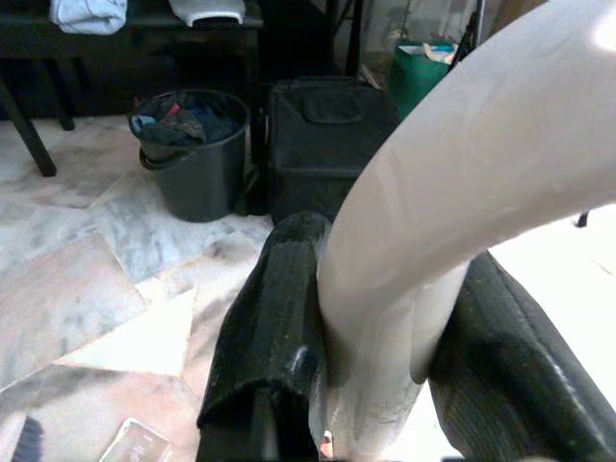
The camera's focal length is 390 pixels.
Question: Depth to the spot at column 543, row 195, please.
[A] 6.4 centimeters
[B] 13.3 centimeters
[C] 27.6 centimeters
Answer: A

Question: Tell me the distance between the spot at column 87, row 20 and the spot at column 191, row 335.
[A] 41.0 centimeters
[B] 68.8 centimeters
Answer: B

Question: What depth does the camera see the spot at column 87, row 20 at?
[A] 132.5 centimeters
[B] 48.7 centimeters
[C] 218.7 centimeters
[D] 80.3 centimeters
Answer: D

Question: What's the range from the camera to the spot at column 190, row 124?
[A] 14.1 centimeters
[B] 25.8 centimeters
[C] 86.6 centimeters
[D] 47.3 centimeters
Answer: C

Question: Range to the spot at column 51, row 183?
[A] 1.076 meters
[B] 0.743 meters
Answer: A

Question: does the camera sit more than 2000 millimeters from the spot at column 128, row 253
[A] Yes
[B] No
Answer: B

